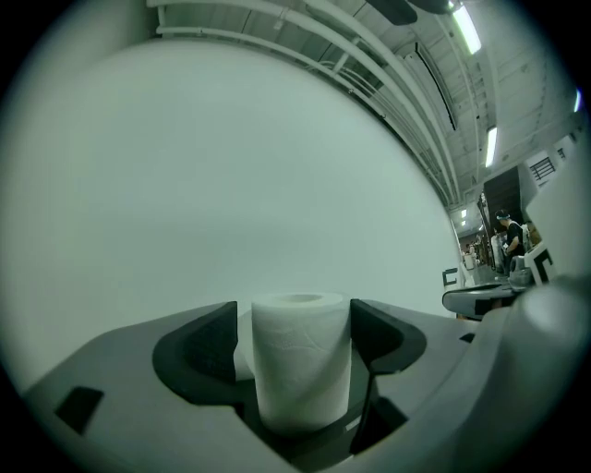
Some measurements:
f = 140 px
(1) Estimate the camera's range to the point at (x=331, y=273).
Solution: 204 millimeters.
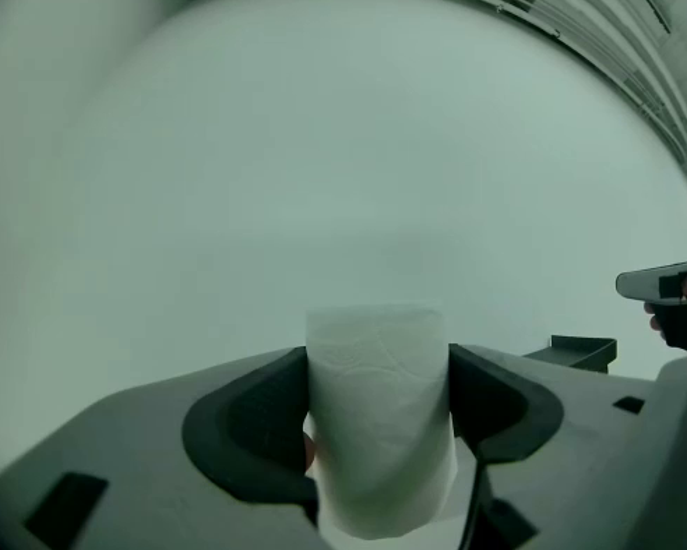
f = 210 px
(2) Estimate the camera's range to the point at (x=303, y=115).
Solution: 269 millimeters.
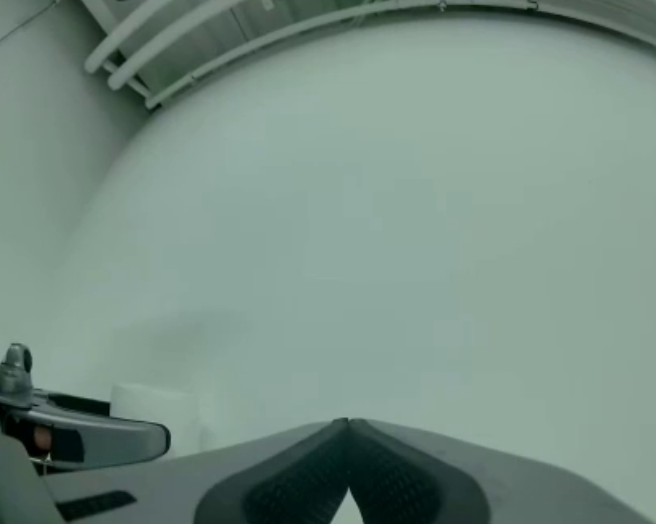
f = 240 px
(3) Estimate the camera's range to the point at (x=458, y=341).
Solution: 174 millimeters.
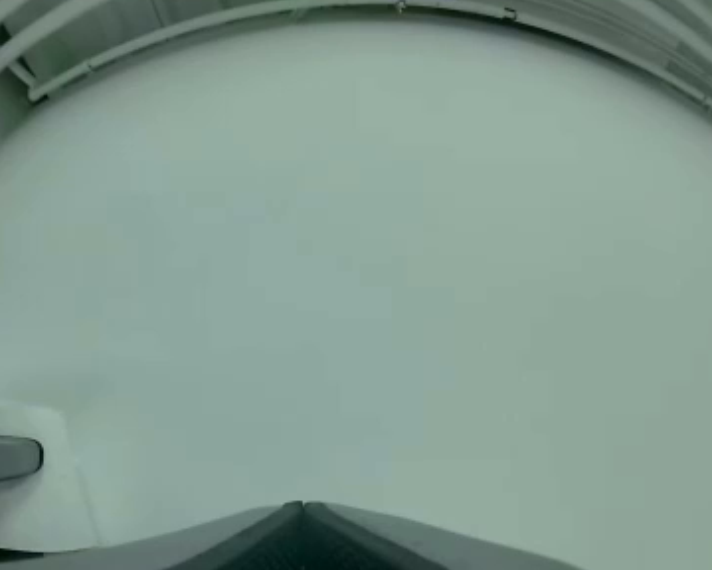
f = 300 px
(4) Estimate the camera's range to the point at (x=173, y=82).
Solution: 586 millimeters.
